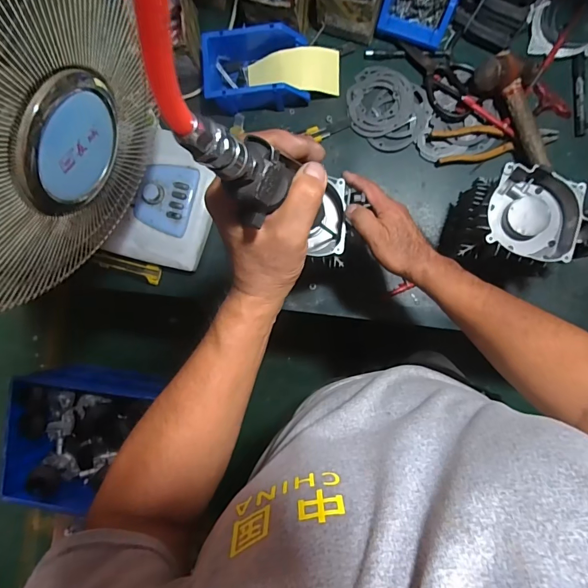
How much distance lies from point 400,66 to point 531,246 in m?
0.418

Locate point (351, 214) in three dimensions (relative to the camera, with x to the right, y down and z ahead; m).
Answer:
(0.071, -0.098, 0.476)

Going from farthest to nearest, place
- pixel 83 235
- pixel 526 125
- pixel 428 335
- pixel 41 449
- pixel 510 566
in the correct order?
pixel 41 449
pixel 428 335
pixel 526 125
pixel 83 235
pixel 510 566

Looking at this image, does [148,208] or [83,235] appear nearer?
[83,235]

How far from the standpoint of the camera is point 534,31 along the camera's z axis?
671 millimetres

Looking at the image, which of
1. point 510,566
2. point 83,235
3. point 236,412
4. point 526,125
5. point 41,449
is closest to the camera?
point 510,566

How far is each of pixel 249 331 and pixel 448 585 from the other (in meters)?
0.206

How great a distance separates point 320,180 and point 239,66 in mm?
592

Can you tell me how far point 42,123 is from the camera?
309mm

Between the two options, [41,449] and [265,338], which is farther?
[41,449]

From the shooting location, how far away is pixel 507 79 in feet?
2.046

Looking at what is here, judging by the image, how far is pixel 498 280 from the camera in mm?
677

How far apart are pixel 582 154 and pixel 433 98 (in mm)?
278

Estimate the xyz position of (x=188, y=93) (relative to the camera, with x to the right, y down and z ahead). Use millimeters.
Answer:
(-205, -390, 746)

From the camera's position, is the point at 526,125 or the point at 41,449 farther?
the point at 41,449

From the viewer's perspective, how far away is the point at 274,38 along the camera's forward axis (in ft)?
2.235

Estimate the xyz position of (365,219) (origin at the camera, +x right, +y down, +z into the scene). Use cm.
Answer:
(8.8, -9.1, 46.8)

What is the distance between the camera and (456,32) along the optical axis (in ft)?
2.246

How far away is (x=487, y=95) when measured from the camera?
0.665 meters

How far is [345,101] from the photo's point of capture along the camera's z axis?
2.347ft

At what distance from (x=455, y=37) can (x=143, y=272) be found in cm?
72.3

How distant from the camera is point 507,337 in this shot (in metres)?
0.375
